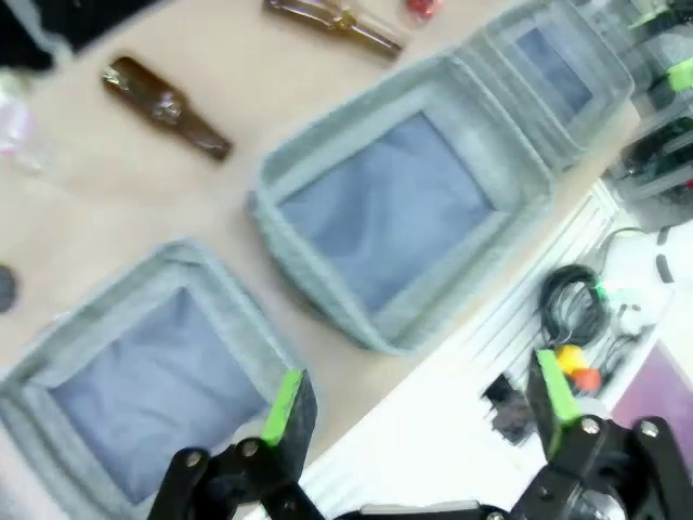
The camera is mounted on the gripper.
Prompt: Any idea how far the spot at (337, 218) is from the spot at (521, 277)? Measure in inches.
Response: 15.6 inches

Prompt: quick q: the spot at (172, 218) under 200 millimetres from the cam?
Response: nope

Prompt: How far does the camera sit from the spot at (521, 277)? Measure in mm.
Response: 650 millimetres

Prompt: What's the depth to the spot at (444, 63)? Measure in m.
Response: 0.400 metres

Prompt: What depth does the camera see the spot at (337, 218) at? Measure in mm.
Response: 429 millimetres

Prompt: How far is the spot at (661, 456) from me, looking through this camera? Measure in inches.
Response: 2.6 inches

